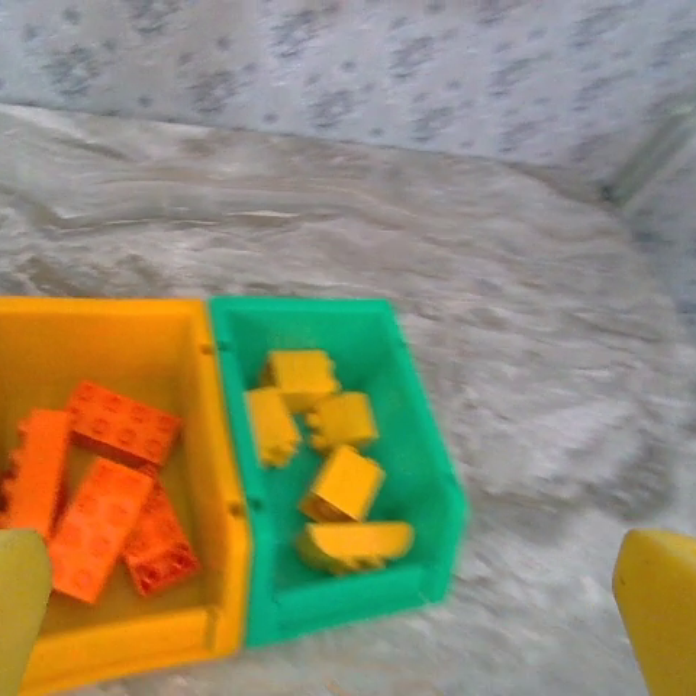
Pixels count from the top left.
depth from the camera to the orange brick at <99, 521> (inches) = 10.9
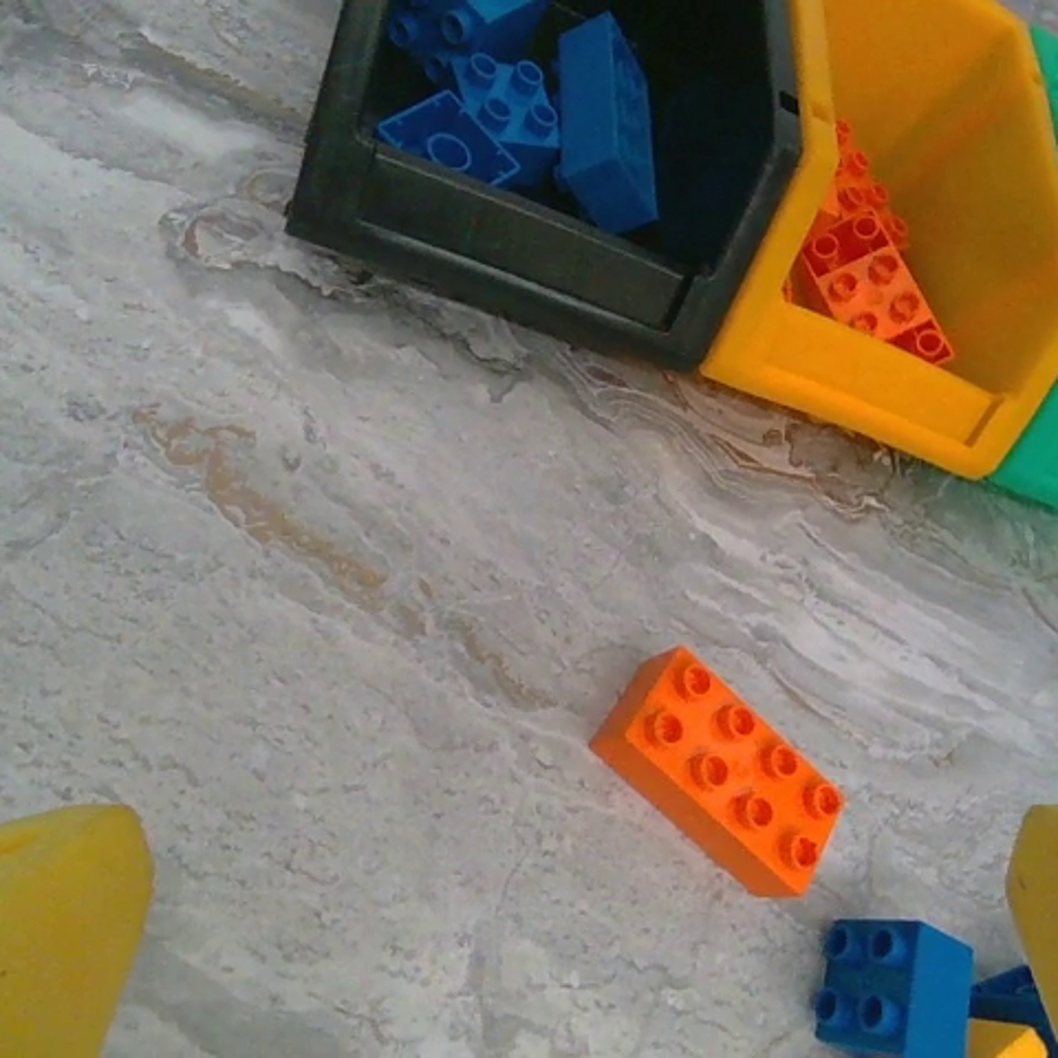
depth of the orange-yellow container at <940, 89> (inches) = 13.7
